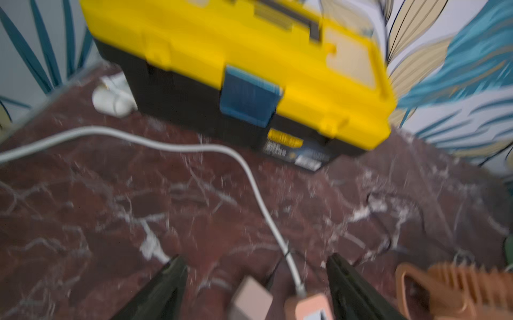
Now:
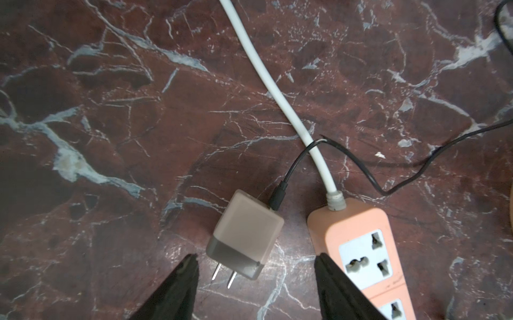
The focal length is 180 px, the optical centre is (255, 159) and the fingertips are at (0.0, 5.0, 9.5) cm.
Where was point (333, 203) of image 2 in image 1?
[299, 291]
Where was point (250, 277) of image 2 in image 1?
out of view
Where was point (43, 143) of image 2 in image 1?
[139, 232]
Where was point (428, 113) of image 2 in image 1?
[345, 242]
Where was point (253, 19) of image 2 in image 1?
[261, 184]
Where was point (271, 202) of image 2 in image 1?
[266, 286]
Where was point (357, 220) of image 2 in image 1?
[312, 301]
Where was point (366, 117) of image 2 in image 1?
[314, 241]
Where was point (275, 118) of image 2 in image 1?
[268, 235]
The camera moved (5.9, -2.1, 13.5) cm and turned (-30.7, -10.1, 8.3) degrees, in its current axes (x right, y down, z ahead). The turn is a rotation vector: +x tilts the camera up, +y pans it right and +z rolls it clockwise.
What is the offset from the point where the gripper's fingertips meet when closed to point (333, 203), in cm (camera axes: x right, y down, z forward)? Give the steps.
Match in image 1: (299, 291)
Lens distortion: small, but non-square pixels can throw off triangulation
Depth by eye ≈ 13.9 cm
Right of the camera ≈ 6.0 cm
Down from the camera ≈ 3.2 cm
Offset = (right, down, depth) - fingertips = (6.0, 3.2, 13.9) - (0.0, 5.0, 9.5) = (6.0, -1.8, 4.4) cm
Between the fingers? no
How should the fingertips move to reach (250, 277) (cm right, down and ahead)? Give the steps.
Match in image 1: out of view, so can't triangulate
Depth by eye ≈ 12.4 cm
Right of the camera ≈ -0.4 cm
Down from the camera ≈ 7.6 cm
Offset = (right, down, depth) - fingertips = (-0.4, 7.6, 12.4) - (0.0, 5.0, 9.5) = (-0.4, 2.6, 2.9) cm
Between the fingers? no
